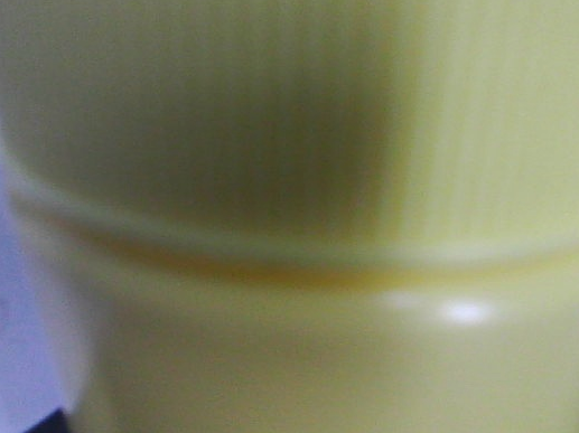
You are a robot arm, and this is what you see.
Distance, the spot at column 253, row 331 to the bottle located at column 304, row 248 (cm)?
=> 3.2
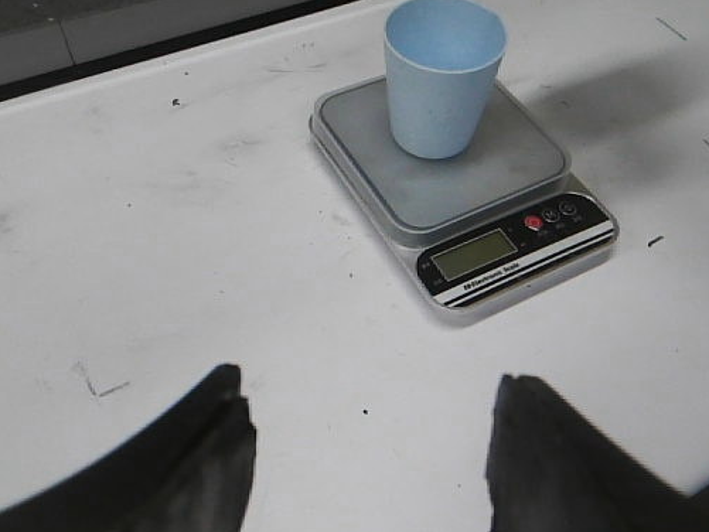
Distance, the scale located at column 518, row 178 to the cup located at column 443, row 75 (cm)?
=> 10.3
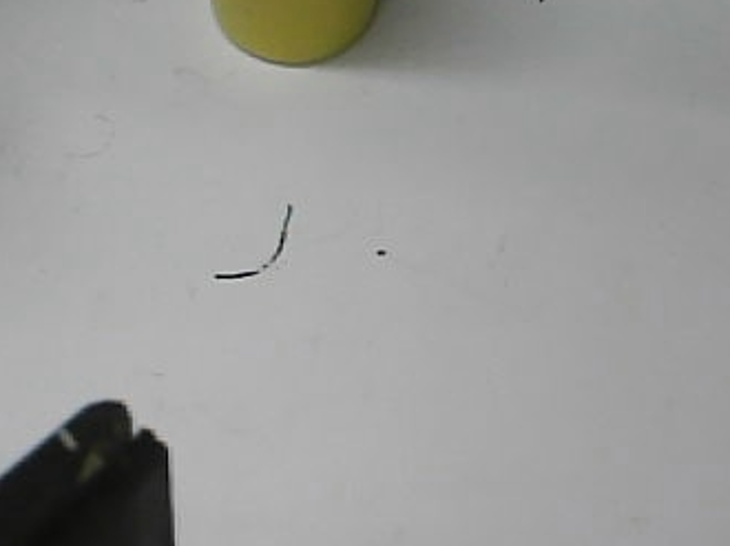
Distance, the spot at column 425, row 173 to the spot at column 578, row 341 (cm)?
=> 8.1
